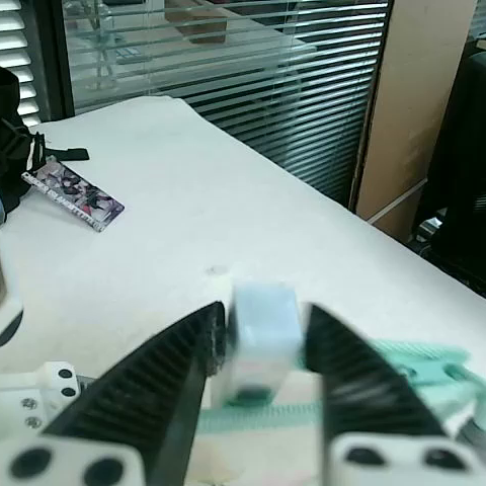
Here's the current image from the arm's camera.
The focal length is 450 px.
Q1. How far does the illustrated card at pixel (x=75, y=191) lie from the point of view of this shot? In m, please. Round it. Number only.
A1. 0.49

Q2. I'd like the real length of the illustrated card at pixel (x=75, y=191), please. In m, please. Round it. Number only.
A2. 0.09

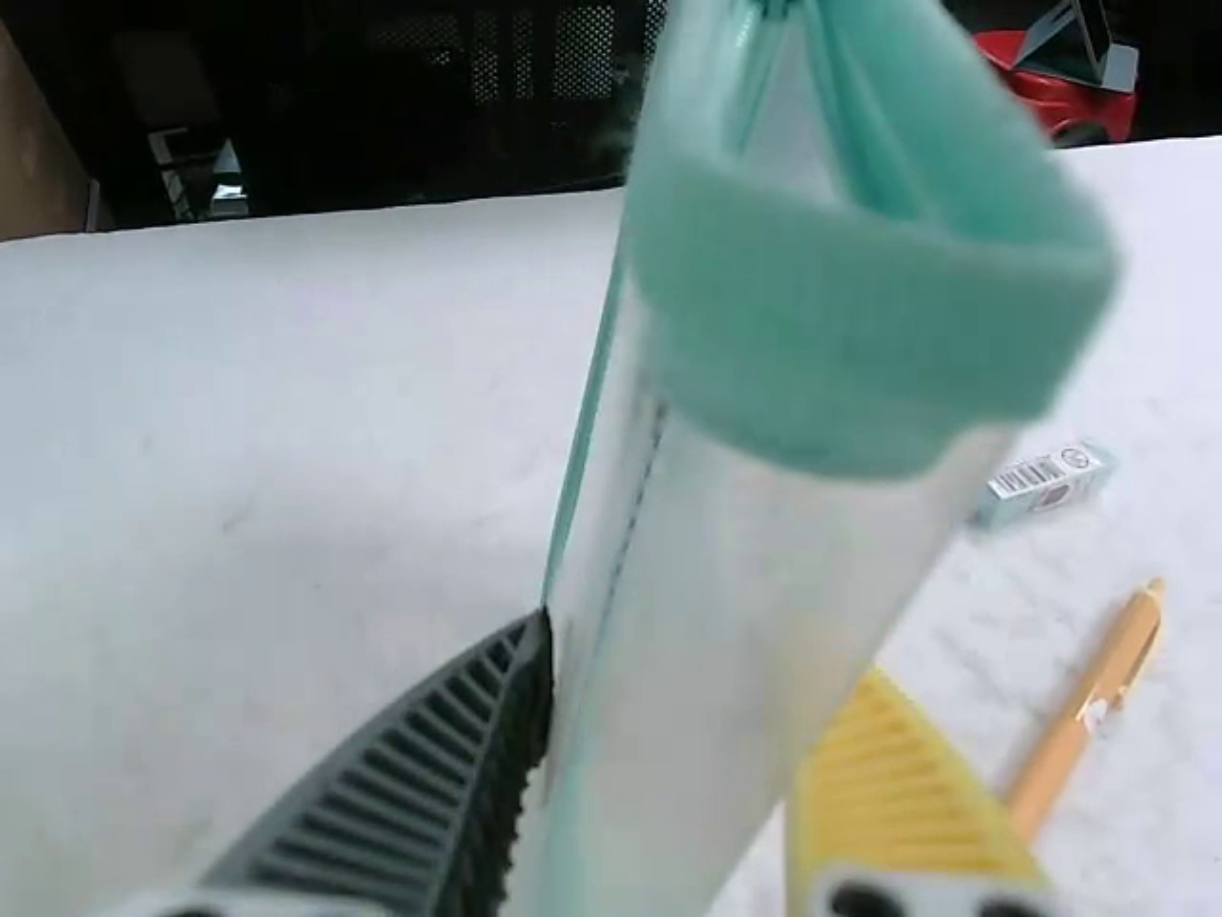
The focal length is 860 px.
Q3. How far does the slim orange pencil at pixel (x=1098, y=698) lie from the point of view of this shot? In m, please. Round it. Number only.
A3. 0.27

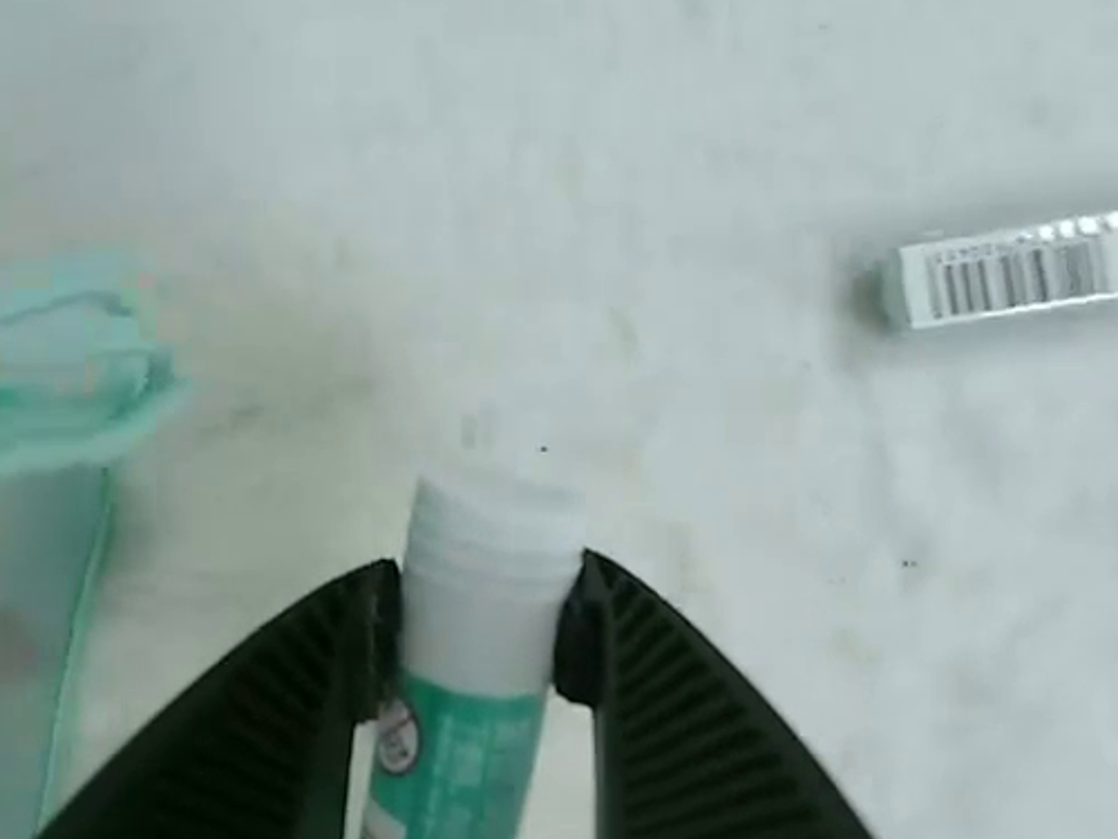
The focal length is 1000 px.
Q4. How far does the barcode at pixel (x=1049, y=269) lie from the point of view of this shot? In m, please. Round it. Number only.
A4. 0.19

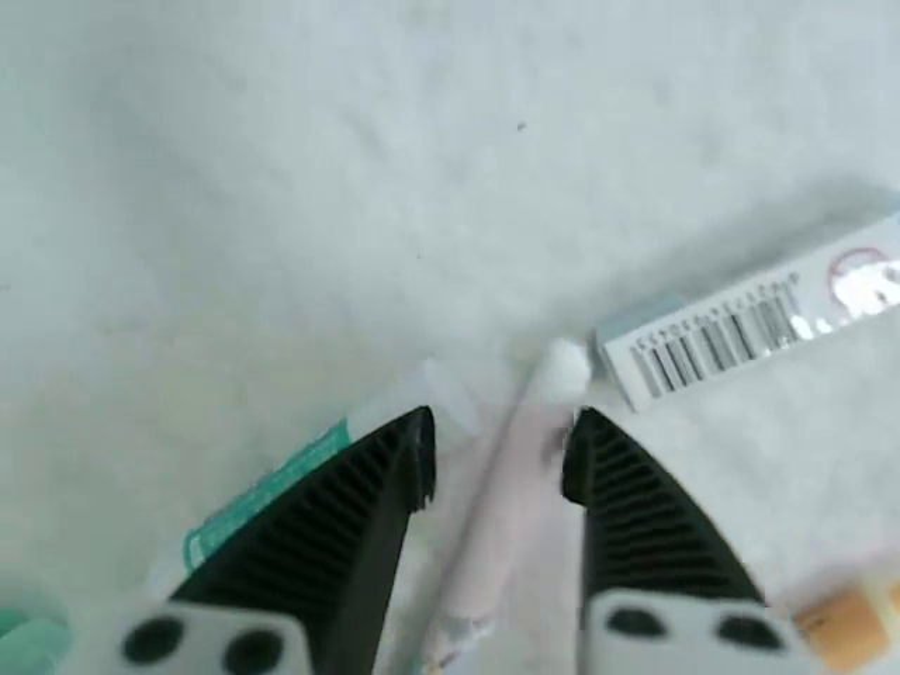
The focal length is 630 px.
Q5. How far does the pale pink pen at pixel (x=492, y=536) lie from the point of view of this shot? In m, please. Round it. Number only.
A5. 0.15

